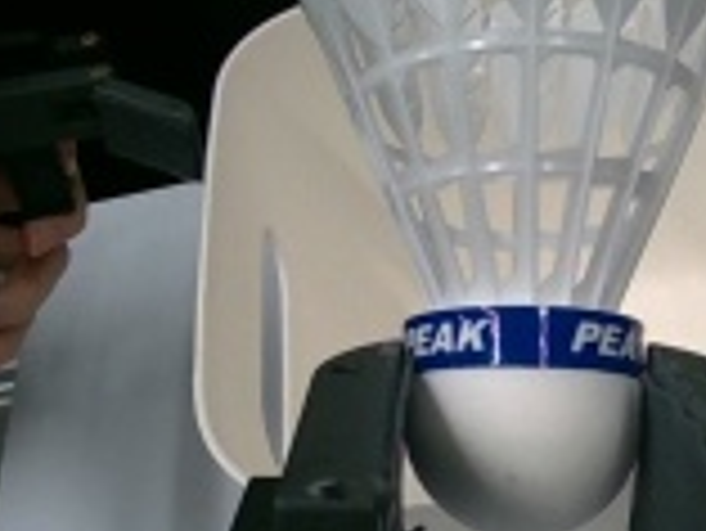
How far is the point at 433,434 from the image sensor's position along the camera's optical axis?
8.6 cm

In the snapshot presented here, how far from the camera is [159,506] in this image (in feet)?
1.220

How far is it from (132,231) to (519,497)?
0.424m

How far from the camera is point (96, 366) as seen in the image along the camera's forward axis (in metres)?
0.432

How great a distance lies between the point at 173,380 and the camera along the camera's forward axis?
0.416m

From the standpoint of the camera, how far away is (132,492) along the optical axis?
380 millimetres

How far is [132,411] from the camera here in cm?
40.9

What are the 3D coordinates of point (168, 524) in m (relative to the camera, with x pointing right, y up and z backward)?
(-0.068, -0.097, -0.365)

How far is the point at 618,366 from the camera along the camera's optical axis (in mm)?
86

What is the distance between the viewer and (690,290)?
0.380 meters

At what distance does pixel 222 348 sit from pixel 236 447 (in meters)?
0.032

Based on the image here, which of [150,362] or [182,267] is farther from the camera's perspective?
[182,267]

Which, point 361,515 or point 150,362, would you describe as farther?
point 150,362

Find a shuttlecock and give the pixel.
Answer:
[523, 105]

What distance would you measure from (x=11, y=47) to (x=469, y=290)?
0.279 m

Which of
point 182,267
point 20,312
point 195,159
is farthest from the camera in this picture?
point 182,267

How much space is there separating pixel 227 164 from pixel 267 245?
0.103ft

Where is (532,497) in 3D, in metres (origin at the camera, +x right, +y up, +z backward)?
(0.016, -0.020, -0.084)
